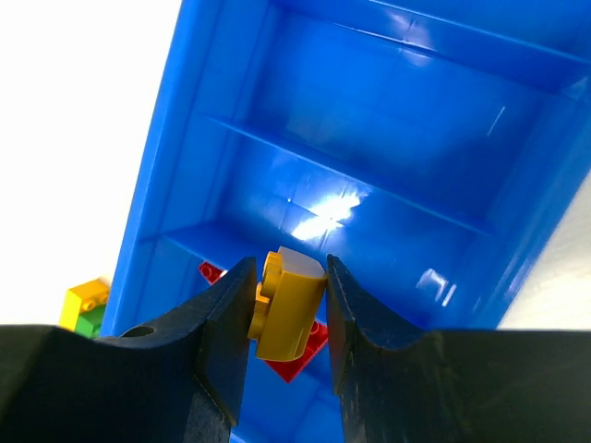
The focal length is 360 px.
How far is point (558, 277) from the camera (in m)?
0.22
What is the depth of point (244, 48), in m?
0.23
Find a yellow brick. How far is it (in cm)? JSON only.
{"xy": [289, 308], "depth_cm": 12.4}
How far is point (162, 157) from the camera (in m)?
0.20
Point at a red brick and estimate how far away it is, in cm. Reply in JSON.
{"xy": [291, 369], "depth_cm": 25.1}
